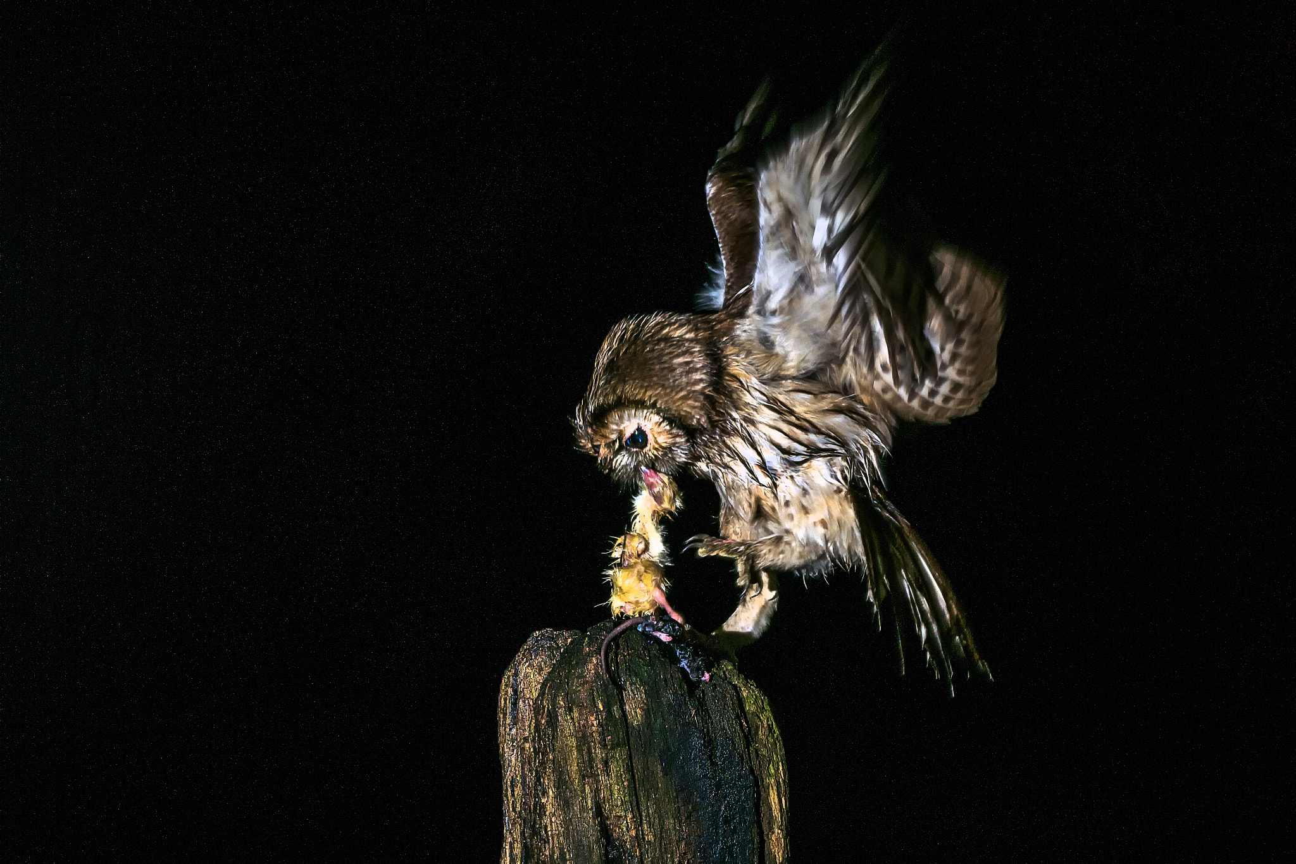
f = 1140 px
Between the yellow chick seen at x=644, y=553 and pixel x=676, y=716, the lens is nearest to pixel x=676, y=716.
From the lens, pixel x=757, y=404 is about 72.2 centimetres away.
A string stretched from the yellow chick seen at x=644, y=553 to pixel x=676, y=716 would measure 12.4 centimetres.
Looking through the camera, pixel x=746, y=483 is about 74.4 centimetres away.
The range from the camera to pixel x=791, y=560 is 75.1 centimetres.
The straight-line distance between pixel x=757, y=404 and pixel x=791, y=560 is 10.9 centimetres.
